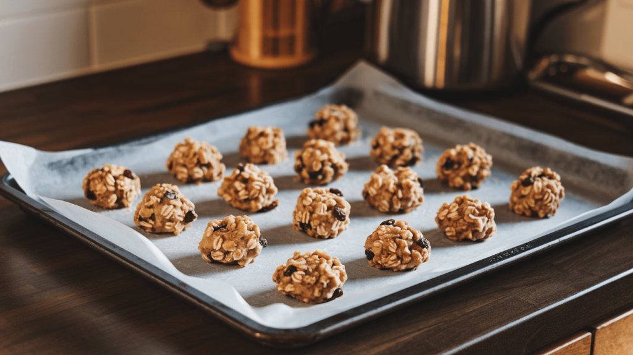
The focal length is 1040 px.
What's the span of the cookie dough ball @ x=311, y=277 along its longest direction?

I'd put the cookie dough ball @ x=311, y=277 at 47 mm.

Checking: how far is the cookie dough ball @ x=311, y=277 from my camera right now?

The camera is 656 mm from the cookie dough ball @ x=311, y=277.

